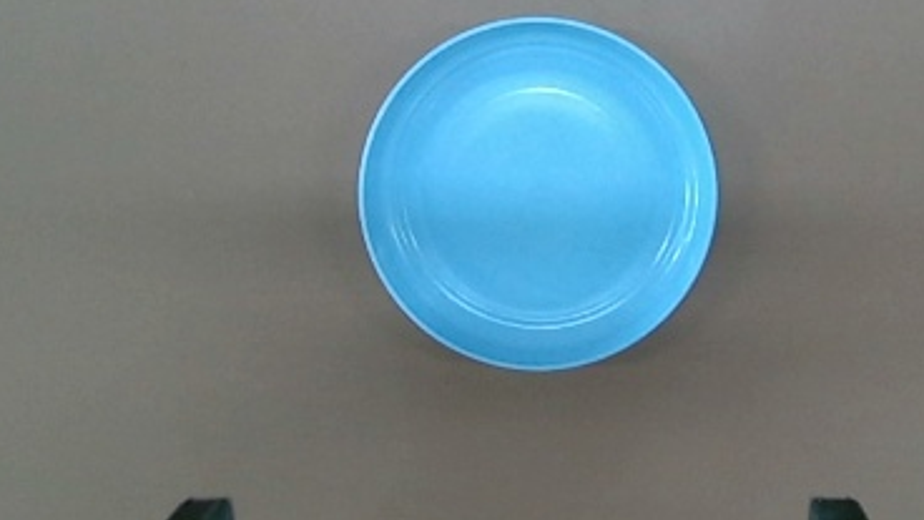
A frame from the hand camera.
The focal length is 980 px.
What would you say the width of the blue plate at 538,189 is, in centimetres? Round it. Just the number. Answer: 20
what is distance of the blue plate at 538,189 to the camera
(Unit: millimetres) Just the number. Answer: 551
